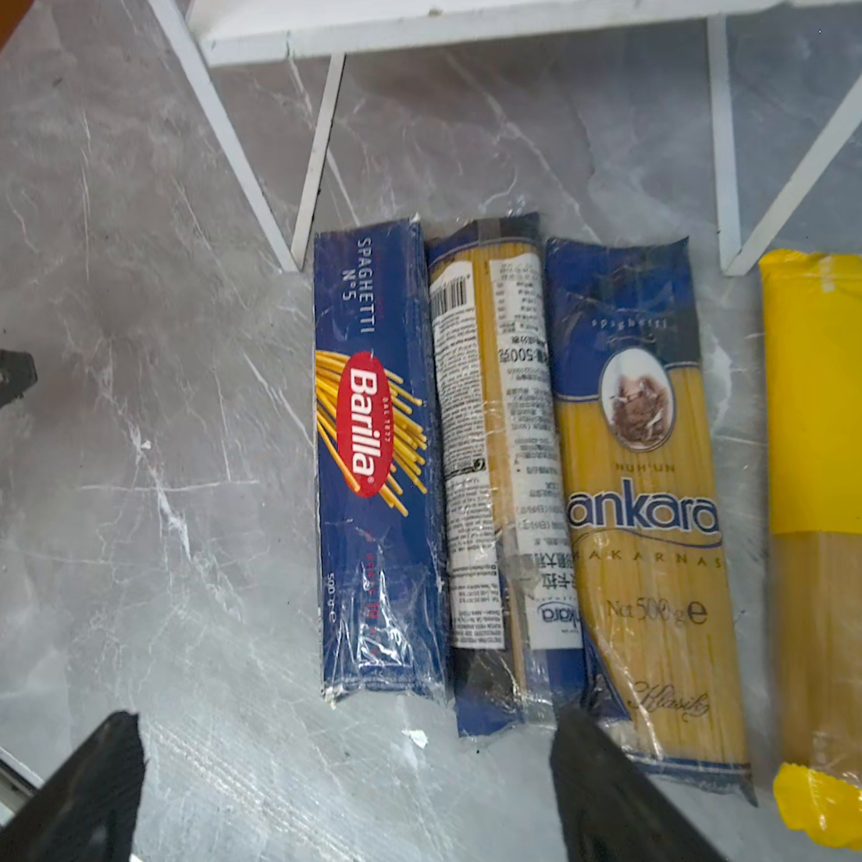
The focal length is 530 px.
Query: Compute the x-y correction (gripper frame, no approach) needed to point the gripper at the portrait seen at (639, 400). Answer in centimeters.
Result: Right by 15.4 cm and down by 2.2 cm.
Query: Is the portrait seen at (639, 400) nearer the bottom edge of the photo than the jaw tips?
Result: No.
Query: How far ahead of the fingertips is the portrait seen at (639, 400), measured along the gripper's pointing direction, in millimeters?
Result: 194 mm.
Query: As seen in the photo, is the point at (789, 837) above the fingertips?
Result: No.
